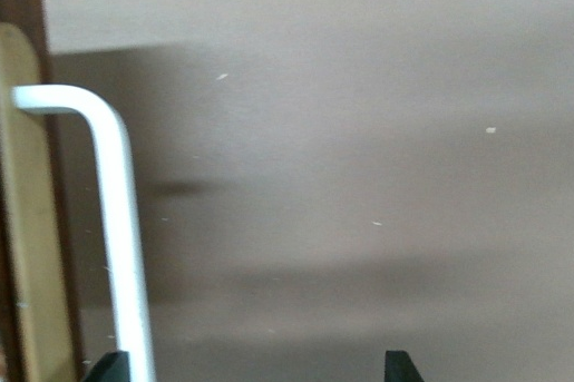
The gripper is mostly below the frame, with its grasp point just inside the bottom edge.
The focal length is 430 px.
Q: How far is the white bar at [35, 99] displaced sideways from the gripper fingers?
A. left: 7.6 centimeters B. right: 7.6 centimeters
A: A
